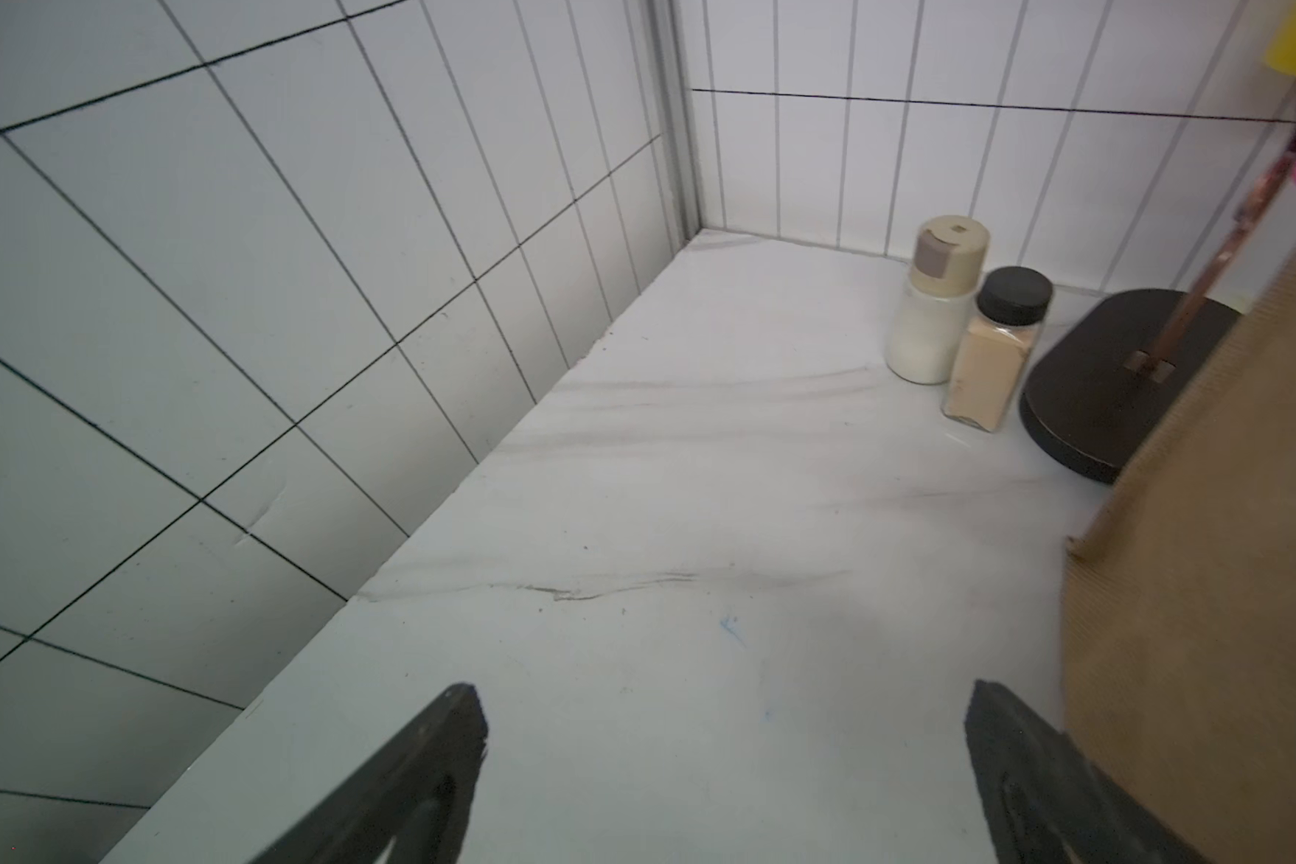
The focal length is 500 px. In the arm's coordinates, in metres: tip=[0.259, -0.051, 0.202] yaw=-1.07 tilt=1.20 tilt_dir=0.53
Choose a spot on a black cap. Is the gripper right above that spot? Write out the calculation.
Black cap: pixel (1014, 297)
Spot straight below the gripper: (741, 820)
Offset right in the picture ≈ 0.180 m
Offset up in the picture ≈ 0.232 m
Picture right, in the arm's axes = (cos(yaw), sin(yaw)) = (cos(-1.07), sin(-1.07)) = (0.480, -0.877)
Picture up, in the arm's axes = (-sin(yaw), cos(yaw)) = (0.877, 0.480)
Move = offset right * picture right + offset up * picture up = 0.180 * (0.480, -0.877) + 0.232 * (0.877, 0.480) = (0.290, -0.046) m
Target = tip + move = (0.259, -0.051) + (0.290, -0.046) = (0.549, -0.097) m
Distance to move = sqrt(0.290^2 + (-0.046)^2) = 0.294 m
Lined up (within 0.02 m)? 0.294 >= 0.02, so no
